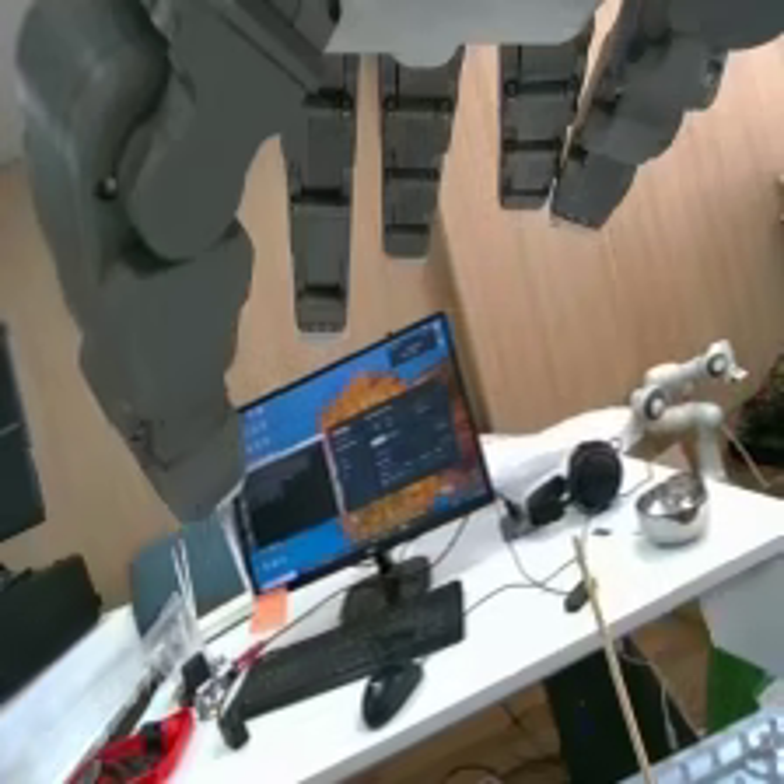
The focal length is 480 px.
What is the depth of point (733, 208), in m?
2.671
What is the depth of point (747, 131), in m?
2.670
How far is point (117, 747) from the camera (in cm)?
86.5
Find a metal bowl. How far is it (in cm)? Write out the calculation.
Pixel: (670, 512)
Edges: (672, 477), (672, 544)
Apparent span = 544 - 477 = 67 px
Real span ≈ 10.7 cm
Depth = focal length · real span / apparent span = 480 · 10.7 / 67 = 76.7 cm
